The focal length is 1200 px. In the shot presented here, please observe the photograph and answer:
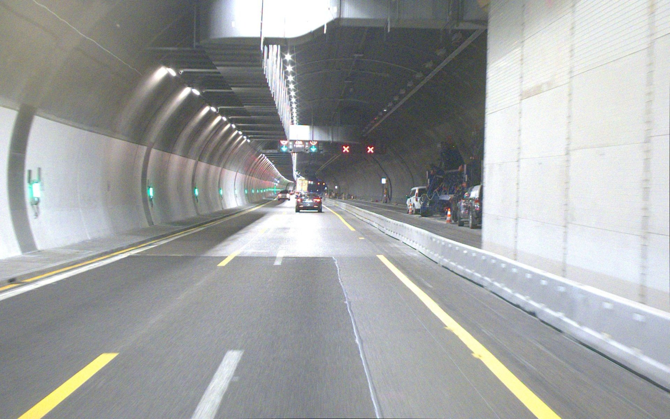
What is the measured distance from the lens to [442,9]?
100 feet

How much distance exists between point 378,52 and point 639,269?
150 feet

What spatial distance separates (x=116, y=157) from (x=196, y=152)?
73.7 ft

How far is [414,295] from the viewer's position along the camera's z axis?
17.2 meters

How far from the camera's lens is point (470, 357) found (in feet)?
35.6

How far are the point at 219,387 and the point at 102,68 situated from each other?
21312mm

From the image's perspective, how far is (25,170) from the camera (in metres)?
25.5

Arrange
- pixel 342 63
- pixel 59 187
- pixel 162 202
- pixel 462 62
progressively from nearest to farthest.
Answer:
pixel 59 187
pixel 162 202
pixel 462 62
pixel 342 63

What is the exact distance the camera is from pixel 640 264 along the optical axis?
13.3 metres

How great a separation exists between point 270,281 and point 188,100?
27.3m

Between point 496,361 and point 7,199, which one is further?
point 7,199

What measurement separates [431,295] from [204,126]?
133 feet

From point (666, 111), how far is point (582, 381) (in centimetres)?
404

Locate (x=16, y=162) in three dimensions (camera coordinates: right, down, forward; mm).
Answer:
(-6555, -883, 24766)

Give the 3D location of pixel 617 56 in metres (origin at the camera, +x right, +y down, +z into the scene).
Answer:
(3.49, -1.82, 14.64)

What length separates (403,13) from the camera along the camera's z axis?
100ft

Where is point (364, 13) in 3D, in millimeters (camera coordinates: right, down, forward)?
(805, -4853, 30511)

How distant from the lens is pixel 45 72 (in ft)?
82.0

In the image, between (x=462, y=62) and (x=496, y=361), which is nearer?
(x=496, y=361)

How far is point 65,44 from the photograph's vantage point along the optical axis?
24936 mm

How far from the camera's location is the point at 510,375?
9.74 metres

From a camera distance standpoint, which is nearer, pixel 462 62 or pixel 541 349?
pixel 541 349

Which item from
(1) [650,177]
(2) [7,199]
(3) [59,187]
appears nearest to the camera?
(1) [650,177]
